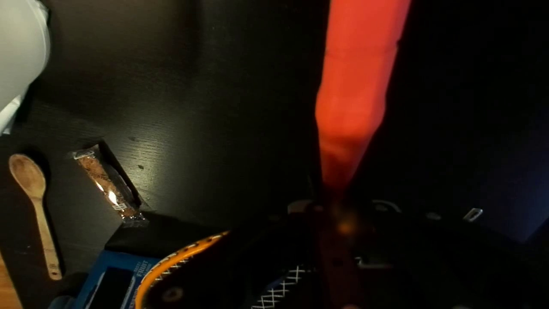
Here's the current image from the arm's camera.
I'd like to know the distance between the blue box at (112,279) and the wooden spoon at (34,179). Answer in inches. Around 8.5 inches, point to point.
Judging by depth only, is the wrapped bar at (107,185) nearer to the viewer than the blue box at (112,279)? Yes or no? yes
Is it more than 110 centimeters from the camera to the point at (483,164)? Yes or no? no
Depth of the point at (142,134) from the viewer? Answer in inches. 17.9 inches.
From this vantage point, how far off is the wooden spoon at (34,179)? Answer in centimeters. Its depth is about 48.7 centimeters.
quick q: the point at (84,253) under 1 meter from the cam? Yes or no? yes
